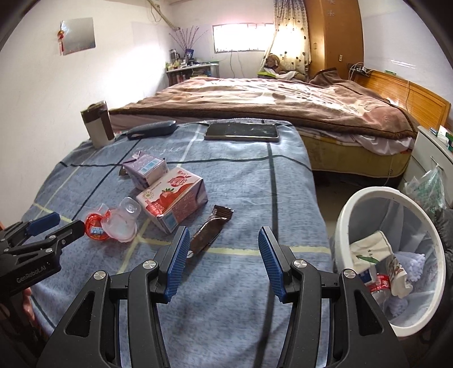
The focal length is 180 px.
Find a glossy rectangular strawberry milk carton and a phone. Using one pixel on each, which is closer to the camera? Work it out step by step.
Glossy rectangular strawberry milk carton: at (178, 193), depth: about 18.6 cm
Phone: at (243, 132), depth: about 35.6 cm
Depths: 18.6 < 35.6
Answer: glossy rectangular strawberry milk carton
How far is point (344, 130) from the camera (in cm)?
58.1
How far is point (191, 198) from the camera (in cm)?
19.3
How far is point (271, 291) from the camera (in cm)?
12.7
